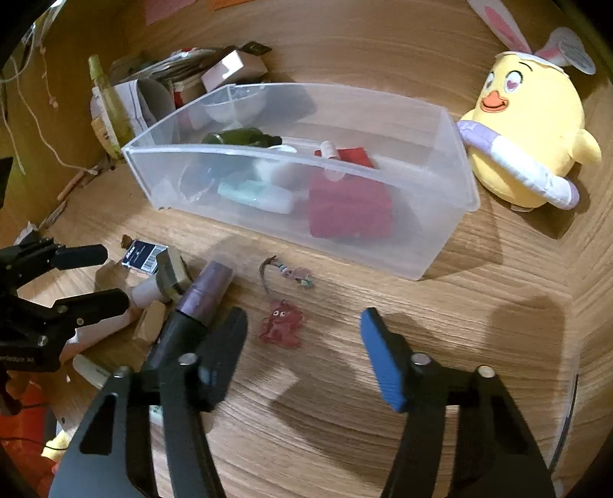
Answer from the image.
the red charm at pixel x=279, y=329 - width - 0.023 meters
the red charm at pixel x=279, y=329 depth (from camera) - 0.132 meters
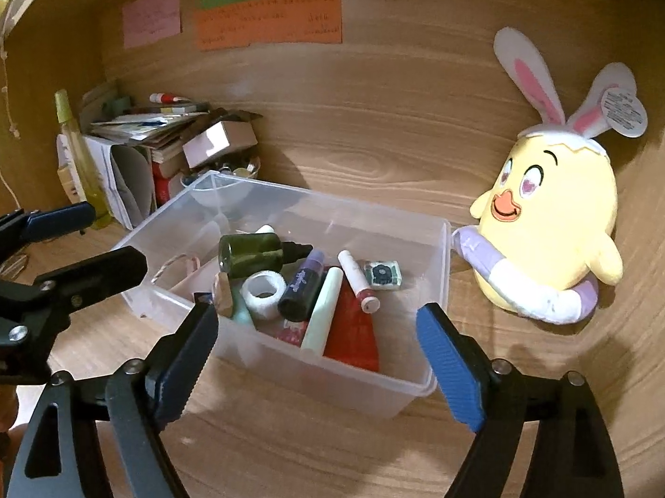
the dark green bottle at pixel x=243, y=253 - width - 0.034 meters
the yellow chick plush at pixel x=546, y=215 depth (from camera) - 0.168 meters
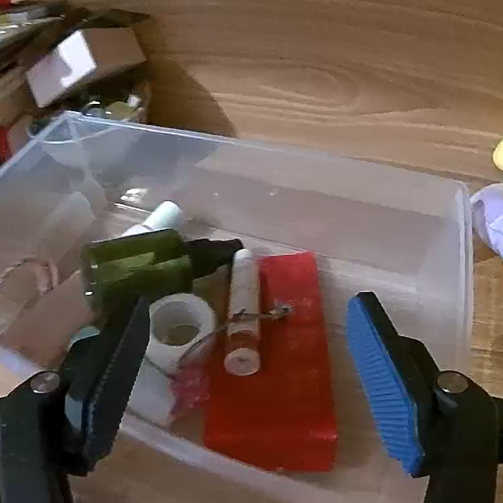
the green bottle at pixel x=157, y=264 - width - 0.034 meters
the green bottle at pixel x=157, y=264 depth (from camera) - 0.209 meters
